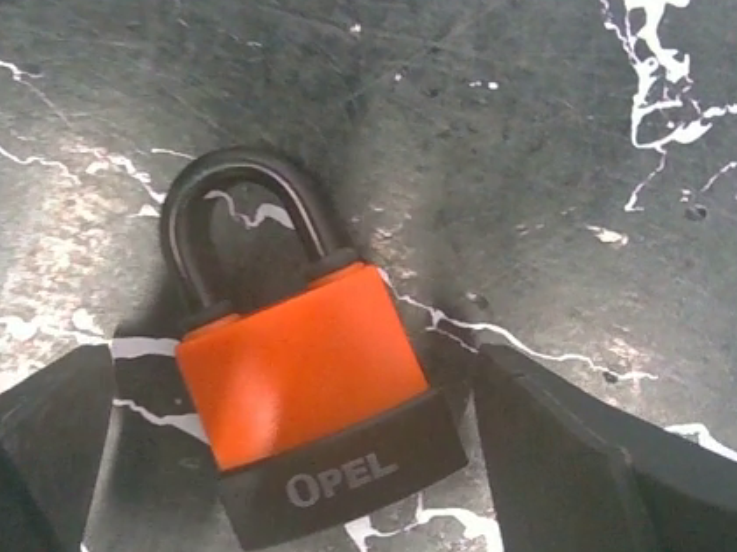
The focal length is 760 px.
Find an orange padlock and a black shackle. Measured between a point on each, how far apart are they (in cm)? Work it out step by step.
Orange padlock: pixel (329, 421), depth ≈ 13.7 cm
Black shackle: pixel (247, 165), depth ≈ 15.2 cm
Offset across the image ≈ 5.1 cm
Depth offset = 15.2 - 13.7 = 1.5 cm
Total distance = sqrt(offset across the image^2 + depth offset^2) = sqrt(5.1^2 + 1.5^2) = 5.3 cm
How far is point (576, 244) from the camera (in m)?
0.157
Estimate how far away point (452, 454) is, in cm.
13.8
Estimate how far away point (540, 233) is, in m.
0.157
